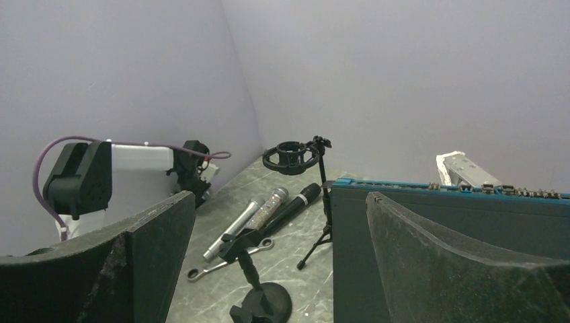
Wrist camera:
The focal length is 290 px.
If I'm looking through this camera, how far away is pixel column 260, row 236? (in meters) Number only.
0.500

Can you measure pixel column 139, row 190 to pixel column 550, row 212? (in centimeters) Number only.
90.4

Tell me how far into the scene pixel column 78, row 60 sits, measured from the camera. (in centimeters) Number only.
66.7

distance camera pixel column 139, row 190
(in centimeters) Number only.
84.4

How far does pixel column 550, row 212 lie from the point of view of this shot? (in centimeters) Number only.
35.9

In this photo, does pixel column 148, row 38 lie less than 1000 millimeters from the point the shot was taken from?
Yes.

